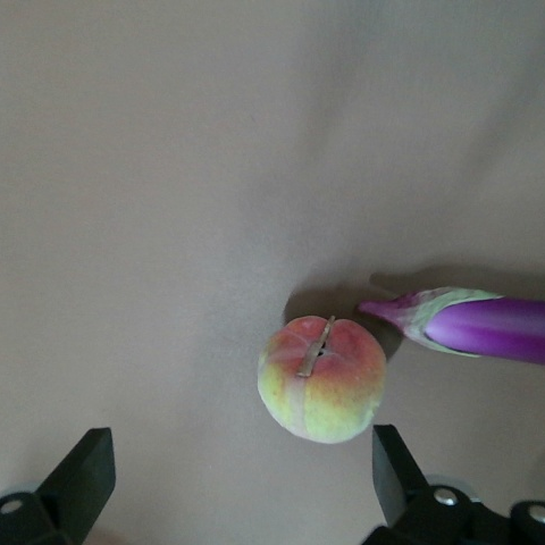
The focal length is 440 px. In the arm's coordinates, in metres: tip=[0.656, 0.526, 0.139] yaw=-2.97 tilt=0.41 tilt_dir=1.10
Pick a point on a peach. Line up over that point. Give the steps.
Peach: pixel (321, 368)
Going straight down, the gripper lands at: (307, 278)
Offset right in the image: about 0.019 m
Offset up in the image: about -0.021 m
Image right, in the arm's axes = (cos(yaw), sin(yaw)) = (cos(-2.97), sin(-2.97)) = (-0.985, -0.171)
Image up, in the arm's axes = (-sin(yaw), cos(yaw)) = (0.171, -0.985)
Move = offset right * image right + offset up * image up = 0.019 * (-0.985, -0.171) + (-0.021) * (0.171, -0.985) = (-0.022, 0.017) m
Goal = tip + move = (0.656, 0.526) + (-0.022, 0.017) = (0.634, 0.543) m
Length of the move = sqrt((-0.022)^2 + 0.017^2) = 0.028 m
Lined up to begin with (within 0.02 m)? 0.028 >= 0.02, so no
